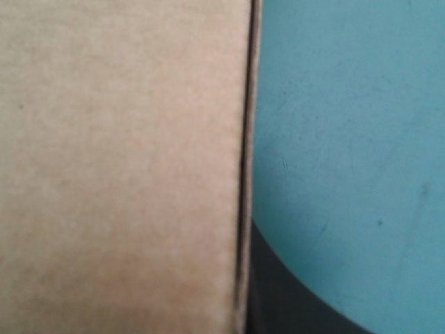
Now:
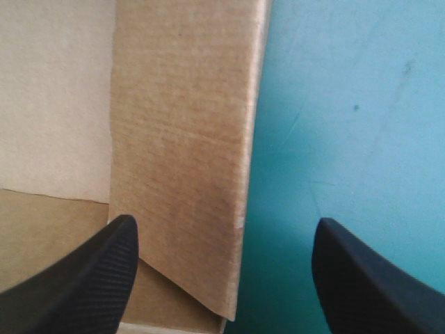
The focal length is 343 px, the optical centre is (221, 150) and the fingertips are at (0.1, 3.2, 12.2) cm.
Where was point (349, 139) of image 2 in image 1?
[376, 253]
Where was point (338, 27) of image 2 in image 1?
[357, 151]
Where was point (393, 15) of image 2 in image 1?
[405, 144]
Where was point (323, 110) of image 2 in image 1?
[349, 224]
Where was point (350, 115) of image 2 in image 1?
[375, 230]
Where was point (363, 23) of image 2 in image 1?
[380, 149]
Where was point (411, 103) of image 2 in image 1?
[433, 222]
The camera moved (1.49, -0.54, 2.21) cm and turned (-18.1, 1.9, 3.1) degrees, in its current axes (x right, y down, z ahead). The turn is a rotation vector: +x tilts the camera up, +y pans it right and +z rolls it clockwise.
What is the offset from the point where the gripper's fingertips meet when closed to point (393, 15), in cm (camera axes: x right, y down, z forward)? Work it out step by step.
In image 1: (405, 144)
Lens distortion: small
Corrected for the turn = (405, 144) rotated by (18.1, -1.9, -3.1) degrees = (398, 22)
Shift in y = 22 - 15 = 7 px, too small to triangulate
Estimated depth ≈ 20.8 cm
Right of the camera ≈ 10.3 cm
Down from the camera ≈ -8.1 cm
From the fingertips = (right, down, depth) - fingertips = (10.3, -8.1, 20.8) - (0.1, 3.2, 12.2) = (10.2, -11.3, 8.6) cm
Between the fingers? no
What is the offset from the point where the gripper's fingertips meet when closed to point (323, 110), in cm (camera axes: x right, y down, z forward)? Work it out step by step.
In image 1: (349, 224)
Lens distortion: small
Corrected for the turn = (349, 224) rotated by (18.1, -1.9, -3.1) degrees = (335, 108)
Shift in x = 335 - 323 = 12 px
Pixels from centre = 335 - 221 = 114 px
Depth = (focal length × move right - pixels from centre × move ahead) / shift = (343 × 1.49 - 114 × 2.21) / 12 = (511.07 - 251.94) / 12 = 259.13 / 12 = 21.6 cm
Right of the camera = (x - centre x) × depth / focal length = (323 - 221) × 21.6 / 343 = 6.4 cm
Down from the camera = (y - centre y) × depth / focal length = (110 - 150) × 21.6 / 343 = -2.5 cm
From the fingertips = (right, down, depth) - fingertips = (6.4, -2.5, 21.6) - (0.1, 3.2, 12.2) = (6.3, -5.7, 9.4) cm
Between the fingers? no
